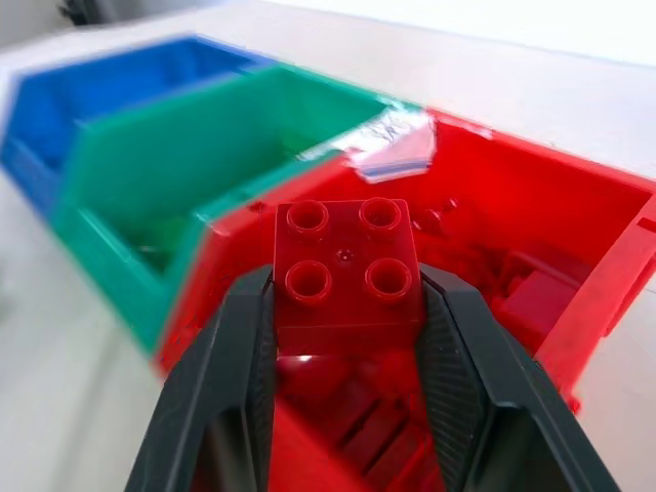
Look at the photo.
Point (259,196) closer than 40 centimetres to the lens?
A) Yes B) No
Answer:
A)
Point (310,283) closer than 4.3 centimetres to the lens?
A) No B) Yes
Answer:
A)
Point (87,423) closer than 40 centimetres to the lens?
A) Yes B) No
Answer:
A)
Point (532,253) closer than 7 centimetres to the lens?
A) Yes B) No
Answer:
B)
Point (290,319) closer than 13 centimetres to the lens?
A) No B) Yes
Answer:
B)
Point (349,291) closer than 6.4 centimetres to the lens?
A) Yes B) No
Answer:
B)
